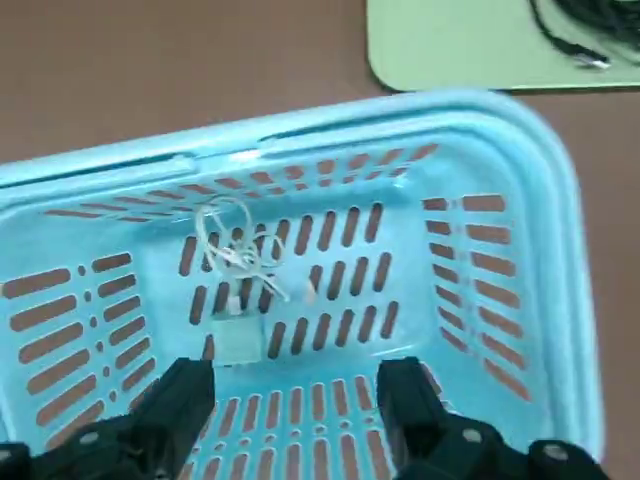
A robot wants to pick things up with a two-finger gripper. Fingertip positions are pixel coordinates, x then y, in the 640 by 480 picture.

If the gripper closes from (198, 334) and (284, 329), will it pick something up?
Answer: Yes

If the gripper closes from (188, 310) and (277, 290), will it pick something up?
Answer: No

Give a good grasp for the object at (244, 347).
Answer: [[206, 330], [274, 320]]

